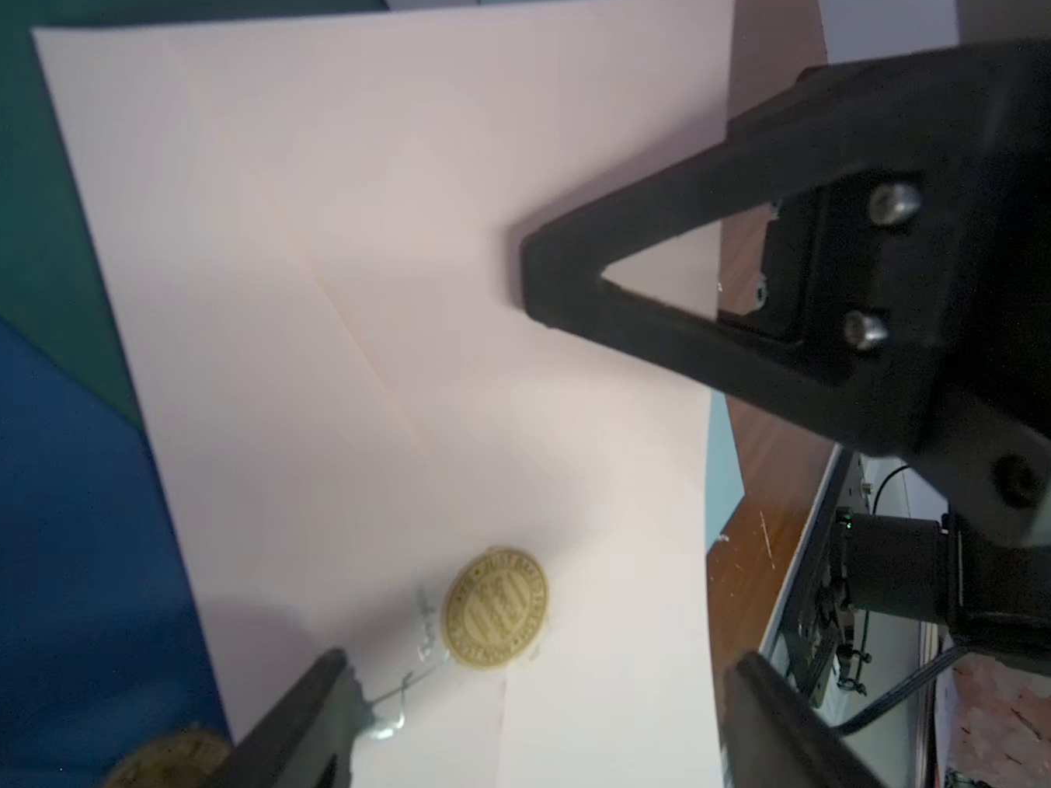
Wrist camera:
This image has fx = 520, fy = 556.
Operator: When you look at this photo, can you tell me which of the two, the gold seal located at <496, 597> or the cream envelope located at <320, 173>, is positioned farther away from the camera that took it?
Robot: The gold seal
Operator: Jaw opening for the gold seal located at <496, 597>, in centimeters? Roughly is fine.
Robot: 3 cm
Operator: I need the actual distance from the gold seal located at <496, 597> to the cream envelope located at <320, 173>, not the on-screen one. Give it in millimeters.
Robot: 102 mm
